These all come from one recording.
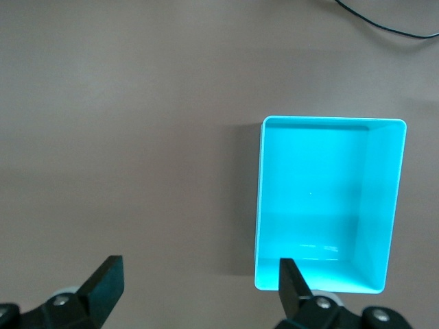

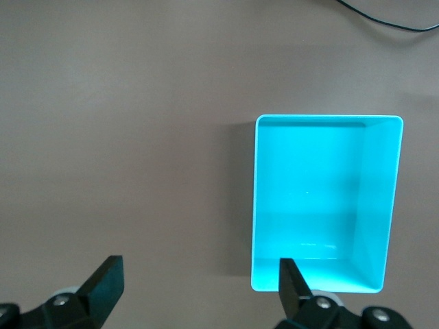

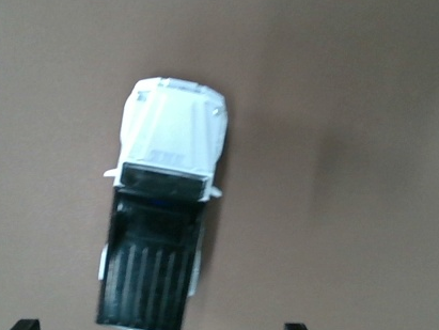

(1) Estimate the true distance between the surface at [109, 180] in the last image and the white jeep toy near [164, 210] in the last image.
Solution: 51 mm
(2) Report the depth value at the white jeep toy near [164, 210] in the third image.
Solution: 201 mm
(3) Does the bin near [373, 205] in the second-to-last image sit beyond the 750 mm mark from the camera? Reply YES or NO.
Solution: NO
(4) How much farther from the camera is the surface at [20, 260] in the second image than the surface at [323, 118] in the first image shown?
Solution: 151 mm
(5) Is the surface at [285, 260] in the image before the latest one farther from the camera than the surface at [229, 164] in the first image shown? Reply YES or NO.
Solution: NO
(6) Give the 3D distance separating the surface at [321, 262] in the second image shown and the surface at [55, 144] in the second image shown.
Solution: 620 mm
